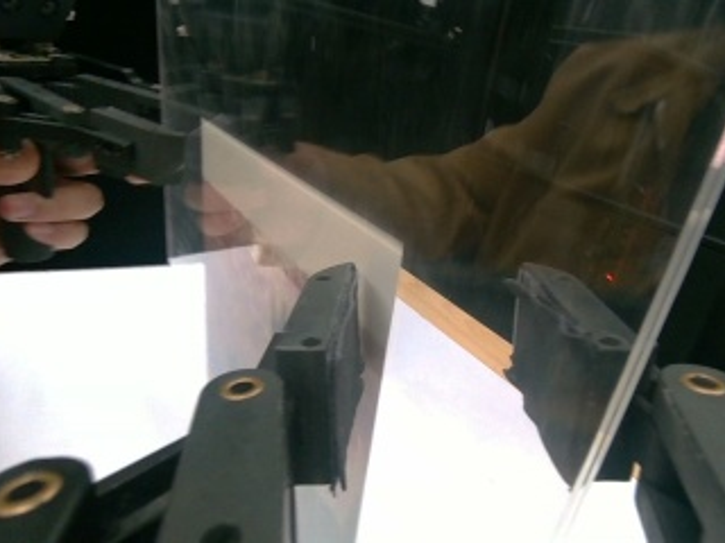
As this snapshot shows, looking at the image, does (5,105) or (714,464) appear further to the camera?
(5,105)

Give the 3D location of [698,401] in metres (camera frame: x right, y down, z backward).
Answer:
(0.043, 0.017, -0.060)

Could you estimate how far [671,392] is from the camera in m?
0.062

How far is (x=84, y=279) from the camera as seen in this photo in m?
0.540

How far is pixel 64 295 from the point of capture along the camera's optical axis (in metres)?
0.505

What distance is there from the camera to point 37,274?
53.0 cm

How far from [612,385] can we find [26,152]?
0.261 m

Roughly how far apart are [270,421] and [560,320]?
45mm

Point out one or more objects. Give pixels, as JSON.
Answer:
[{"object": "panel", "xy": [485, 170]}]

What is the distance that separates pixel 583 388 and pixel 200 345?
43.9 cm

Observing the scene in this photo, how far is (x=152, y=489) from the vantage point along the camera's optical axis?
0.212 ft

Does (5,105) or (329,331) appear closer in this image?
(329,331)

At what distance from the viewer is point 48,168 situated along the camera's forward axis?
0.245m

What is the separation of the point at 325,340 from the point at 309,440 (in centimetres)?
1.5

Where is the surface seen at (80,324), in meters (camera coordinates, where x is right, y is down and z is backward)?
(-0.255, 0.048, -0.463)

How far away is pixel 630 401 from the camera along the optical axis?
69mm

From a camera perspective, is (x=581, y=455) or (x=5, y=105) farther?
(x=5, y=105)

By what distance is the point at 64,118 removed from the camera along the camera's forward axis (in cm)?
21.7
